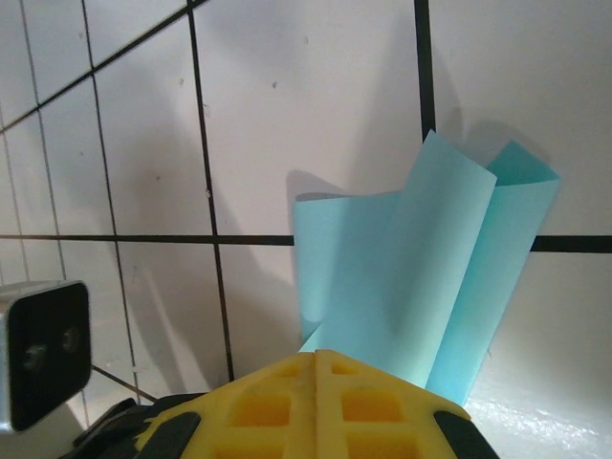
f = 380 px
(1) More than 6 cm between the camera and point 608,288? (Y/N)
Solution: Y
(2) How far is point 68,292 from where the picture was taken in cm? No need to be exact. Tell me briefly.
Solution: Depth: 14 cm.
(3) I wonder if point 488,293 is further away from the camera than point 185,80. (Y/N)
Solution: N
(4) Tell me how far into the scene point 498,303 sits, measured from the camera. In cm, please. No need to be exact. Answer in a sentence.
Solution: Its depth is about 10 cm.
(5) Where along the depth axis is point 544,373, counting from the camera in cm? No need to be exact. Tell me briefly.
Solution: Somewhere near 9 cm.
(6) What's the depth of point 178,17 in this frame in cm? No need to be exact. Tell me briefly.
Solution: About 17 cm from the camera.
